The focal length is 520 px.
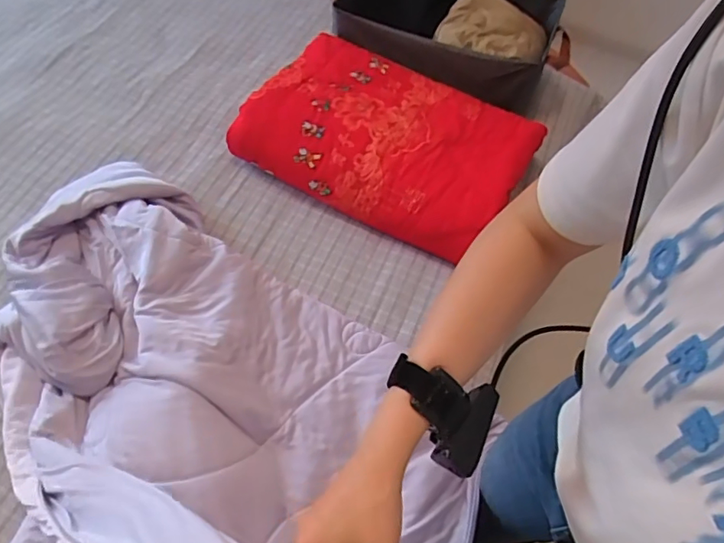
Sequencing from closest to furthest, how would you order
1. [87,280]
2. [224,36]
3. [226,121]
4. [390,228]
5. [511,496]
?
[511,496] < [87,280] < [390,228] < [226,121] < [224,36]

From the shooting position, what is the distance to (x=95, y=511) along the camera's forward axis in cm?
59.5

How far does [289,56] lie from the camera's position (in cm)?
138.8

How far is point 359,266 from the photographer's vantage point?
3.324 ft

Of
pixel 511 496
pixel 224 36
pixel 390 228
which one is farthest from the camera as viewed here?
pixel 224 36

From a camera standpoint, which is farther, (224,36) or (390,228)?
(224,36)

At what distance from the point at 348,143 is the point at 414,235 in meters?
0.22

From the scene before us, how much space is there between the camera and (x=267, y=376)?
32.62 inches

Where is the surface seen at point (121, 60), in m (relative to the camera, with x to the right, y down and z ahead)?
(-0.593, -0.521, 1.268)

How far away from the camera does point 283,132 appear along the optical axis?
1034mm

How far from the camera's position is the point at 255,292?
0.89 metres

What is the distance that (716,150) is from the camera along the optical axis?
0.26 meters

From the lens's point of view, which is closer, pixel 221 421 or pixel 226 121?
pixel 221 421

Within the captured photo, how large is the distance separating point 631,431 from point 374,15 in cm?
112.4

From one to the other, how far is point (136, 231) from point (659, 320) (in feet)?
2.70

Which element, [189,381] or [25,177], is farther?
[25,177]

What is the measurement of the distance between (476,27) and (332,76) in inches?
13.76

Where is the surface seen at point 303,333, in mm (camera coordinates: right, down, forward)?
(-100, 105, 887)

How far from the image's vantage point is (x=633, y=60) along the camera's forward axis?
235.8 cm

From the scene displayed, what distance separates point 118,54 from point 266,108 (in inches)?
20.67

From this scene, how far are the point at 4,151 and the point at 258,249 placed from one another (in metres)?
0.58

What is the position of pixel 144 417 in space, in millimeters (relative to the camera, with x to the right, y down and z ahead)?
(-307, 205, 724)

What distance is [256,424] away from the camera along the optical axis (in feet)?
2.57
